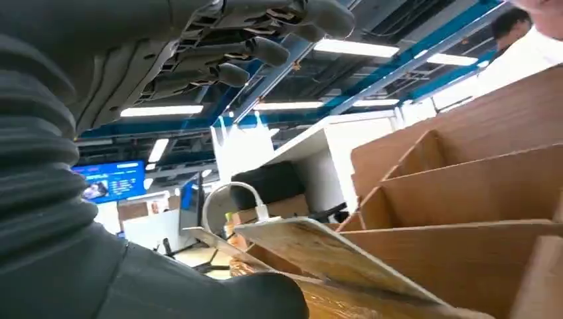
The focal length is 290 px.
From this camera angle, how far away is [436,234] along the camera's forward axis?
9.9cm

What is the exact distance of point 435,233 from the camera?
0.099 metres

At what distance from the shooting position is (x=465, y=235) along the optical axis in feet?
0.300

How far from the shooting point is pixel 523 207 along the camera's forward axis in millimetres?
116
